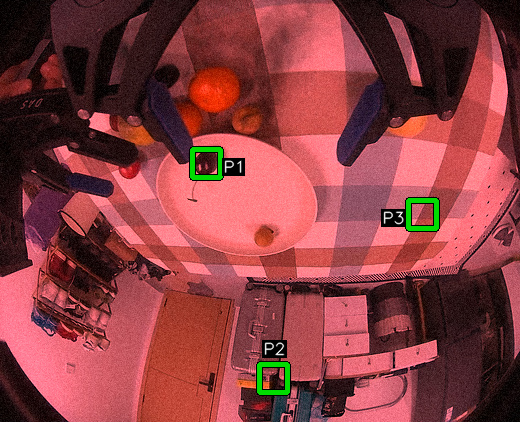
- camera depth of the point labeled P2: 1324 millimeters
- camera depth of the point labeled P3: 276 millimeters
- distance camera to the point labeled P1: 227 millimeters
